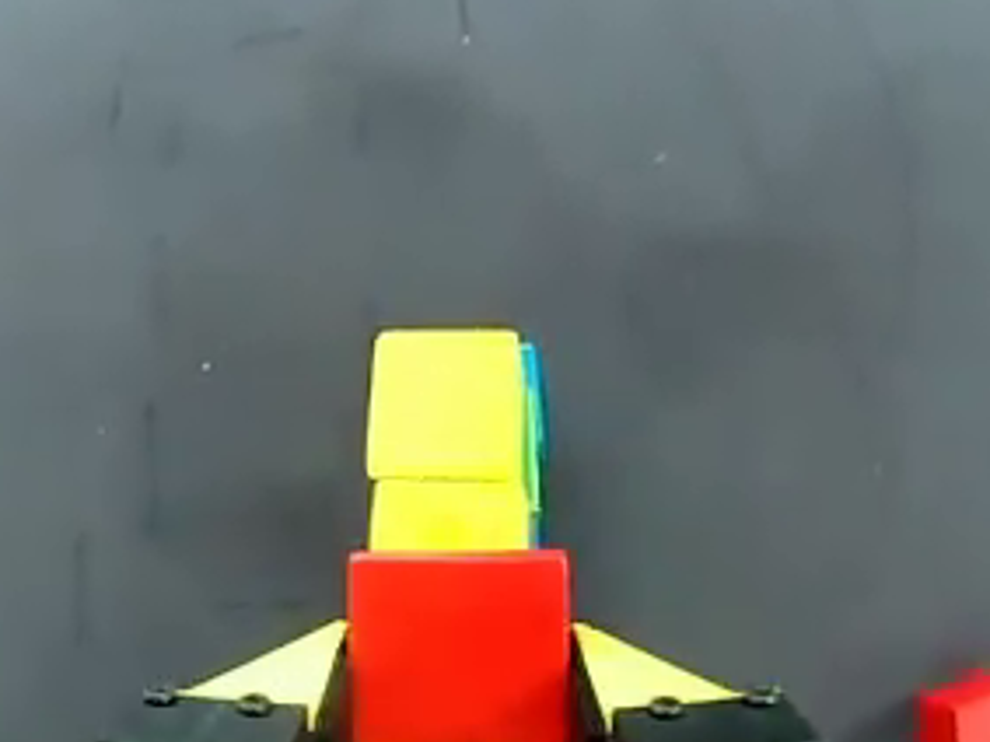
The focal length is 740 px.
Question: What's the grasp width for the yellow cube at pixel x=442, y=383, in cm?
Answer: 3.3

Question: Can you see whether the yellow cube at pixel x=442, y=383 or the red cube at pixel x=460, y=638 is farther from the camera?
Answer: yellow cube

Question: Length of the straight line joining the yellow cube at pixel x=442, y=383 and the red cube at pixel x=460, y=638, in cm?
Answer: 6.5

